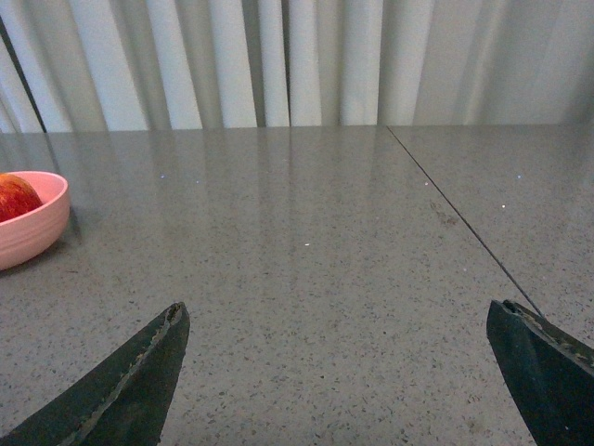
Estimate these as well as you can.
> Need depth of the bowl at (32, 232) from the camera. [m] Round it.
Roughly 0.30 m.
> Should you shift left or right to be lined up with the bowl at (32, 232)?
Left!
